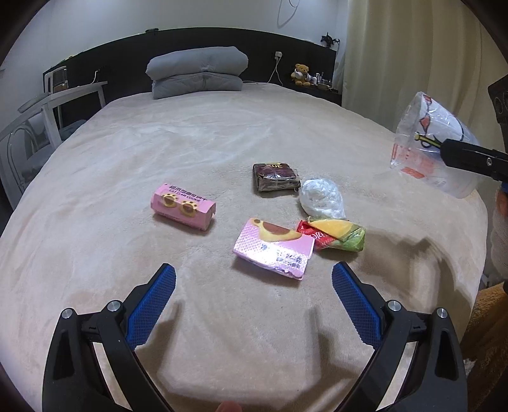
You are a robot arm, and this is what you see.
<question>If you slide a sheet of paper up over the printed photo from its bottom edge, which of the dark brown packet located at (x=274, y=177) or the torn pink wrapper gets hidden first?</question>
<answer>the torn pink wrapper</answer>
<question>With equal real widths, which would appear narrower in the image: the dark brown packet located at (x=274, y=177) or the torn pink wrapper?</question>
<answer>the dark brown packet</answer>
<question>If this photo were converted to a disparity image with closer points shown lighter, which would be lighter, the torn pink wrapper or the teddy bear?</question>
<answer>the torn pink wrapper</answer>
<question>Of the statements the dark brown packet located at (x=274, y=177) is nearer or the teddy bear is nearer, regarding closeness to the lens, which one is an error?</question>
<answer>the teddy bear is nearer</answer>
